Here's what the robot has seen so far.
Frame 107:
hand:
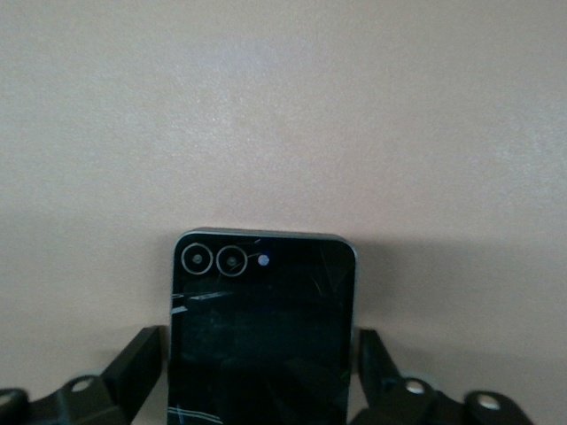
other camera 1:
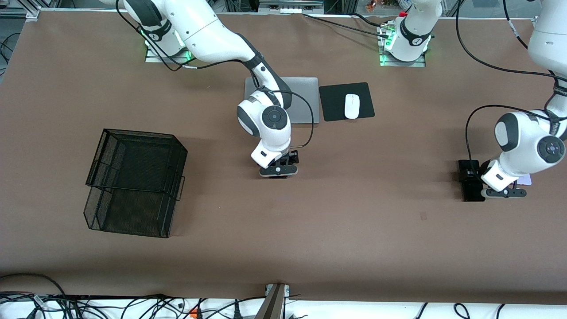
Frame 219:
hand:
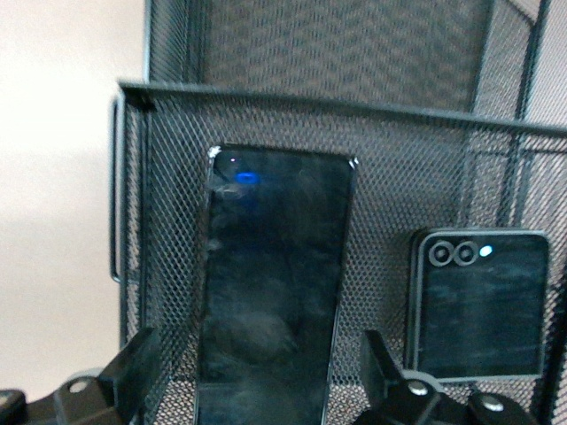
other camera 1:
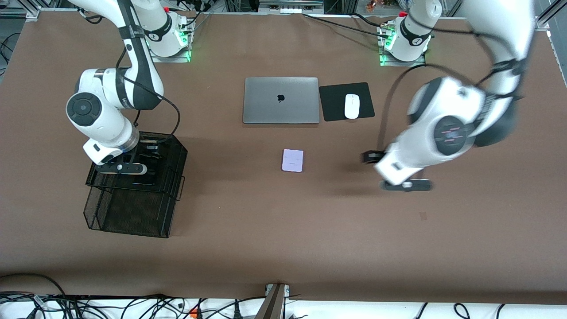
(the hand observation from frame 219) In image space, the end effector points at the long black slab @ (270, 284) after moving up.
